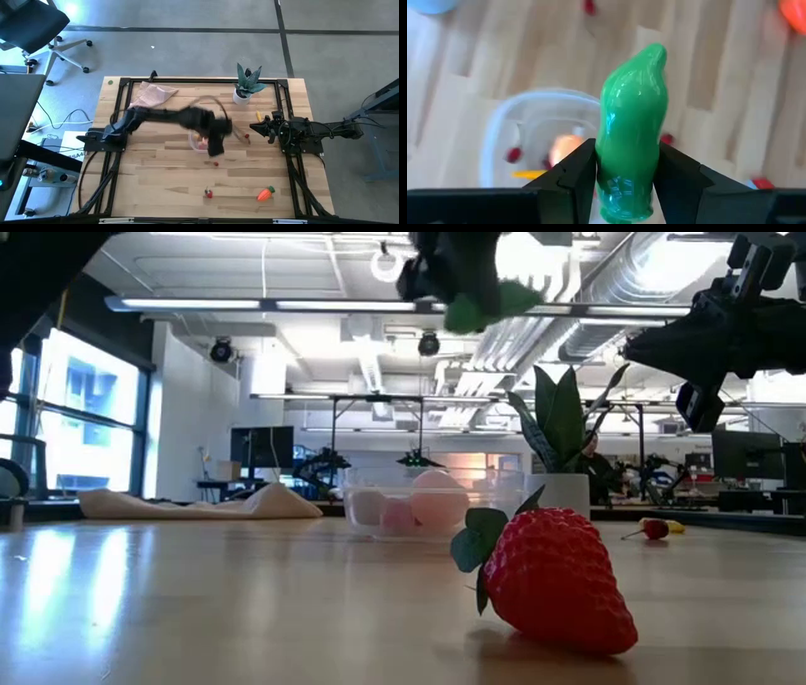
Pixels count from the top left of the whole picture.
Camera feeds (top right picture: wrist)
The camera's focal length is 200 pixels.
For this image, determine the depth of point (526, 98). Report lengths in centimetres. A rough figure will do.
28 cm
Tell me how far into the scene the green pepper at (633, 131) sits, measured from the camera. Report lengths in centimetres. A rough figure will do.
8 cm
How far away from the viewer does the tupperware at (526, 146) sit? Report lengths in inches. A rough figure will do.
11 in
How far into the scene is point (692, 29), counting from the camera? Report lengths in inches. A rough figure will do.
11 in
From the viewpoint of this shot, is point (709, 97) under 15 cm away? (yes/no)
no
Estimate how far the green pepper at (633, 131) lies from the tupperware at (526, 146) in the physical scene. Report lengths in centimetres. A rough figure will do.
24 cm
